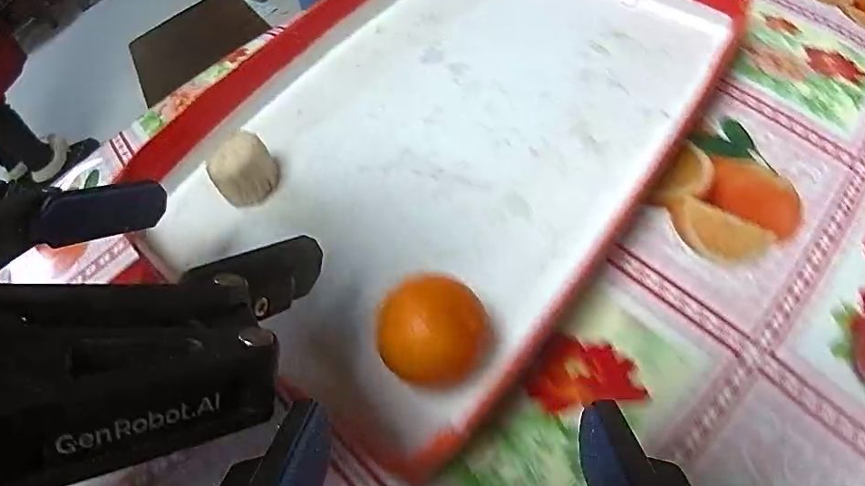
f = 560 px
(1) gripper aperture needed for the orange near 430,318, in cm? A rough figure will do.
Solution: approx. 3 cm
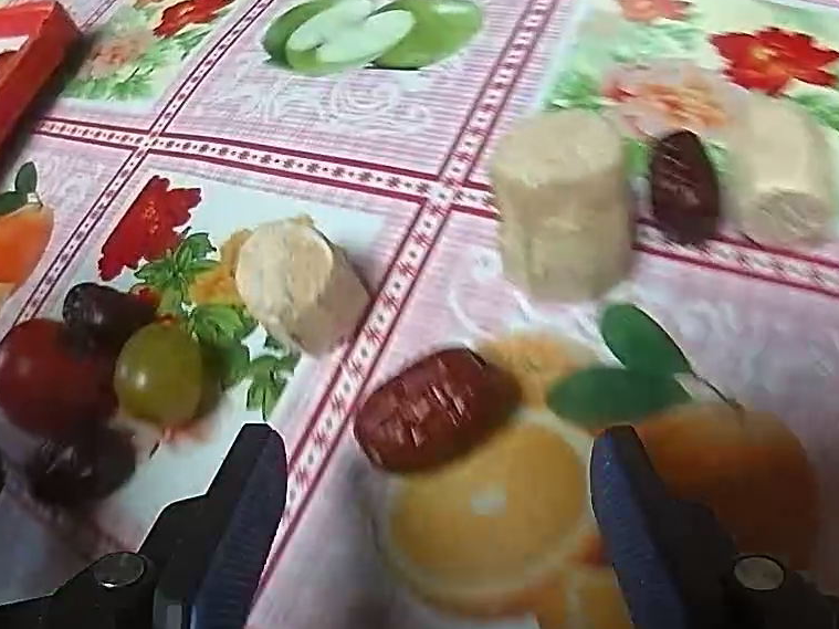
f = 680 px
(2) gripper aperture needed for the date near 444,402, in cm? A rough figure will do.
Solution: approx. 2 cm
